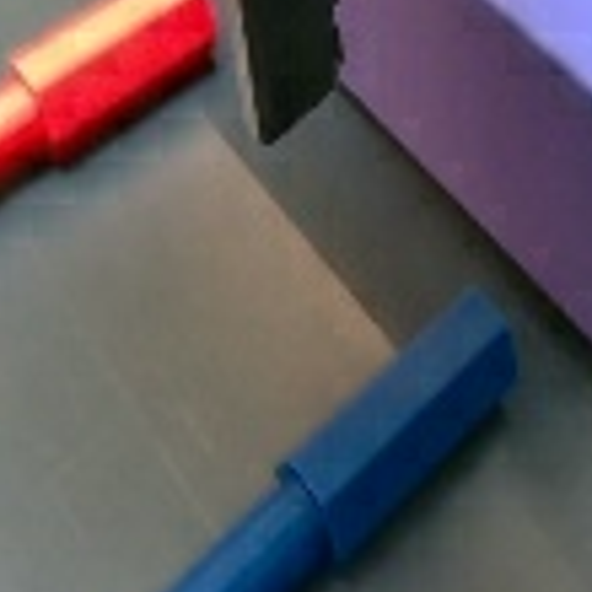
Estimate how far from the lens the point at column 244, row 540 is. I need it in cm. Reply in plain English.
Approximately 16.8 cm.
Compute the depth of the point at column 29, row 551 in camera coordinates. I need it in cm. Reply in plain English.
About 18.9 cm.
Tell which is farther away: the point at column 250, row 261 or the point at column 513, row 13. Reply in plain English.
The point at column 250, row 261 is more distant.
From the viewpoint of this shot, is the point at column 137, row 476 under 40 cm away?
Yep.
How distant is the point at column 250, row 261 from the point at column 61, row 244? I need it in cm. Reply in plain English.
Just about 5.0 cm.
Any idea how far the point at column 153, row 304 is from the point at column 513, row 13? I need it in cm. Reply in plain English.
approx 10.4 cm
